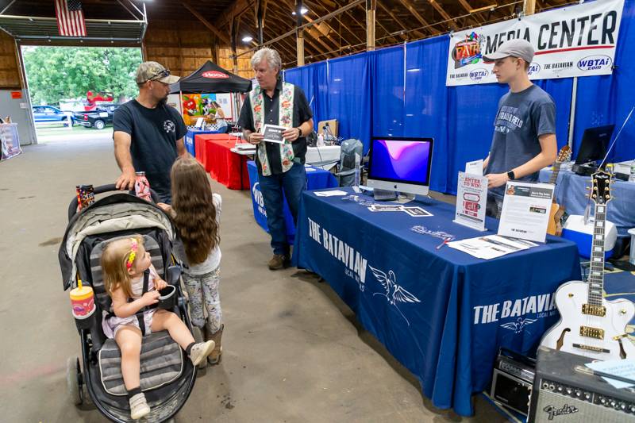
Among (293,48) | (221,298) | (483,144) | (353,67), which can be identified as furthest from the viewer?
(293,48)

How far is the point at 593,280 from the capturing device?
1.77 m

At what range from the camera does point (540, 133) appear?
7.02ft

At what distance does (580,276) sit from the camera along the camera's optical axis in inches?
74.9

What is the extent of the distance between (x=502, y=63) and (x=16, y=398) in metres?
3.10

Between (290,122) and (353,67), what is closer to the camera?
(290,122)

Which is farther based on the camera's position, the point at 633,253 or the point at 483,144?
the point at 483,144

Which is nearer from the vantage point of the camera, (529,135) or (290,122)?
(529,135)

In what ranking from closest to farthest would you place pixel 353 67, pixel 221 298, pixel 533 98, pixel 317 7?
pixel 533 98 → pixel 221 298 → pixel 353 67 → pixel 317 7

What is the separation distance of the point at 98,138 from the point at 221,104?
8.34 m

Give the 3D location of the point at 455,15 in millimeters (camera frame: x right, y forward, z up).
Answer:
(3814, 11203, 5429)

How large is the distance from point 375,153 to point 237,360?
1.57 metres

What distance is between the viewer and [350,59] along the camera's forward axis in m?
7.52

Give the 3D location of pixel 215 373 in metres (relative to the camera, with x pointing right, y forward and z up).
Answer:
(-0.56, 2.22, -0.89)

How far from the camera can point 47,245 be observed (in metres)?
4.45

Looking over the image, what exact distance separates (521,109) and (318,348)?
1787 millimetres

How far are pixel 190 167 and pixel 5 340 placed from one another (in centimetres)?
181

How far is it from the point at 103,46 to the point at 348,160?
1502 centimetres

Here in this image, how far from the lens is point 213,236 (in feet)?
7.14

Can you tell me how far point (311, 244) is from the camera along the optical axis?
323cm

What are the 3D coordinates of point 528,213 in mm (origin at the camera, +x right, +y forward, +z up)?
(980, 1882, -11)

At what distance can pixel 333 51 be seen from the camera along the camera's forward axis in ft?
47.3

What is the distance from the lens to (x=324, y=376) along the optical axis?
2170mm
